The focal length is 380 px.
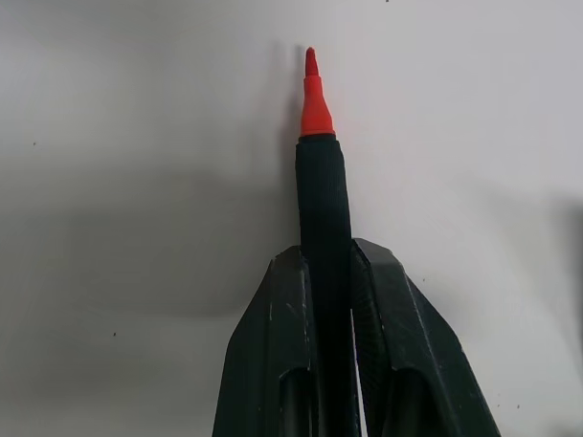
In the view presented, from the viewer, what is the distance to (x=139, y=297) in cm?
9.4

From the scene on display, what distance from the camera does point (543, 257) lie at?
0.377 ft

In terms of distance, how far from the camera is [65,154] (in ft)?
0.320

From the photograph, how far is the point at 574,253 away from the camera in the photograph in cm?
11.7

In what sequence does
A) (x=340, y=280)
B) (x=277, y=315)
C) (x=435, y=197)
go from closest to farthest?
(x=277, y=315) → (x=340, y=280) → (x=435, y=197)

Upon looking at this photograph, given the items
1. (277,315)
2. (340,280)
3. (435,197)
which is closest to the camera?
(277,315)

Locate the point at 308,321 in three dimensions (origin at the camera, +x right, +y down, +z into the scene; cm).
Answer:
(0.3, 1.8, 6.6)

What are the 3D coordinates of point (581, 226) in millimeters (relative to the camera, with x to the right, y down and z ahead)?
(93, 2, 118)

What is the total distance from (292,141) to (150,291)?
2.17 inches

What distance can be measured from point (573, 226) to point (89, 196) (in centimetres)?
14.4

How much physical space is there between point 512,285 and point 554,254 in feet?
0.059

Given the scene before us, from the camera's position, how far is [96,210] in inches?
3.79

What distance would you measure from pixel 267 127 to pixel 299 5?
1.60 inches

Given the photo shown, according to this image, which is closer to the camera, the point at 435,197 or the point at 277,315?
the point at 277,315

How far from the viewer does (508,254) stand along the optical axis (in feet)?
0.373

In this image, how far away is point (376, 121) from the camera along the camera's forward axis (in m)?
0.111

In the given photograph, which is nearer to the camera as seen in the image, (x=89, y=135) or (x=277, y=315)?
(x=277, y=315)

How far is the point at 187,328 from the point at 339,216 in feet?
0.155

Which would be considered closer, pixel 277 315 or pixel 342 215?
pixel 277 315

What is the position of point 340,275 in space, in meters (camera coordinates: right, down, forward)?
(0.012, 0.014, 0.092)

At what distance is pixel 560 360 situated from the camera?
112 millimetres

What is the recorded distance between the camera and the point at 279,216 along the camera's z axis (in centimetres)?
10.3
